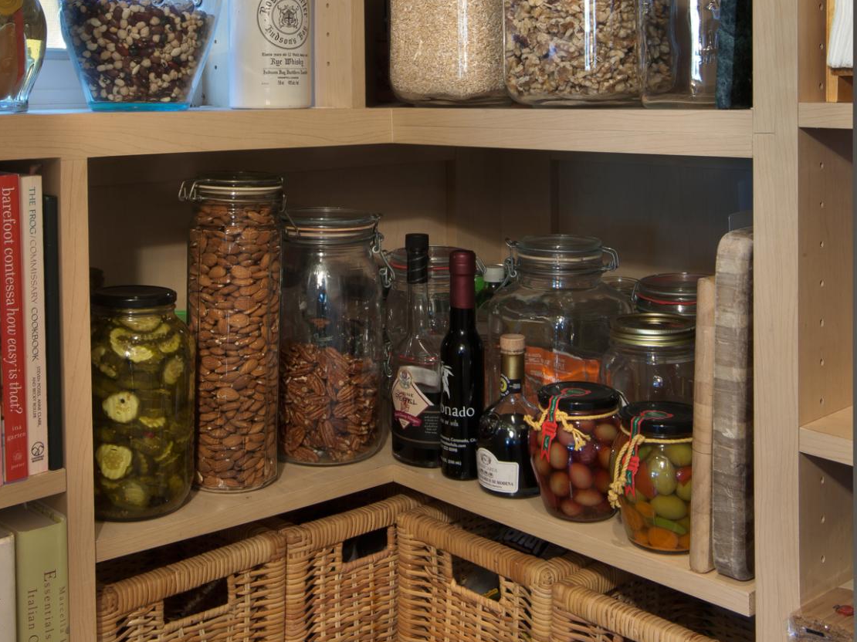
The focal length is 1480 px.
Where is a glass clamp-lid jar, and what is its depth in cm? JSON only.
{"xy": [236, 325], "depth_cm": 148.9}
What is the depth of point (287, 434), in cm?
159.0
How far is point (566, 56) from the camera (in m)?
1.42
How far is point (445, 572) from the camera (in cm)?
156.1
